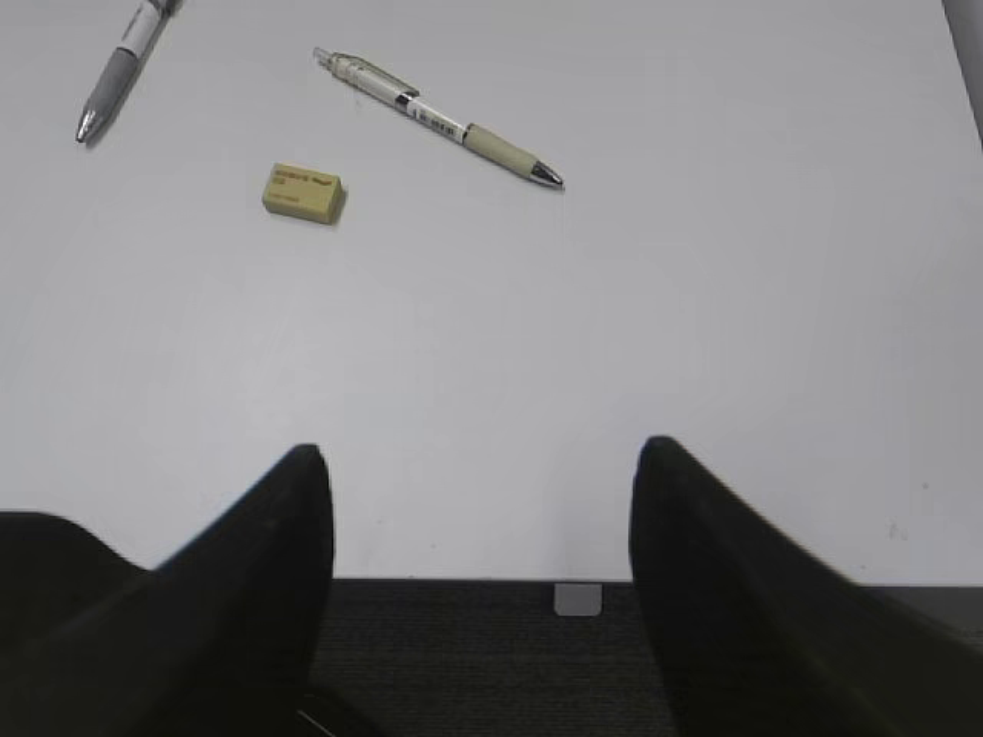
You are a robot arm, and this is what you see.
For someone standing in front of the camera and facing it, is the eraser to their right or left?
Right.

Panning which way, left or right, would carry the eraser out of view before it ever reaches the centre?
Right.

